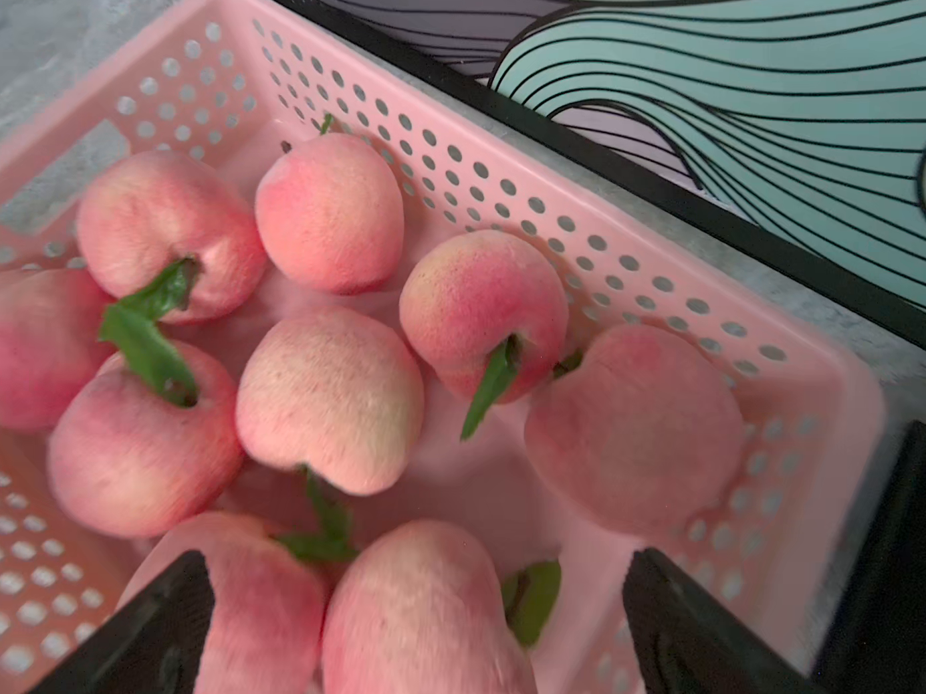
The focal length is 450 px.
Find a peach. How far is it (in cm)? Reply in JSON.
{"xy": [333, 386], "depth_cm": 17.3}
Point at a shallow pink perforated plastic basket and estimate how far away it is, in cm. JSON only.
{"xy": [7, 582], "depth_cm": 16.5}
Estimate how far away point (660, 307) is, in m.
0.193
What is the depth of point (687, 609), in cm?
7.8
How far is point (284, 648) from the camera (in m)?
0.144
